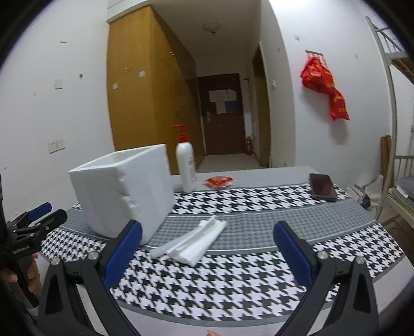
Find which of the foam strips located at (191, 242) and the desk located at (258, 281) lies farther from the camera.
foam strips

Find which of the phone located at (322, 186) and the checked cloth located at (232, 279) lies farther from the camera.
phone

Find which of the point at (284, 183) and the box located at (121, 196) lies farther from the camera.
point at (284, 183)

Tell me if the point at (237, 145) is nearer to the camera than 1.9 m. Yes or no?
no

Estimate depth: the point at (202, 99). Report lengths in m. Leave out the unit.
3.607

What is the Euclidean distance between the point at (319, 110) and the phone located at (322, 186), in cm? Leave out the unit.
114.7

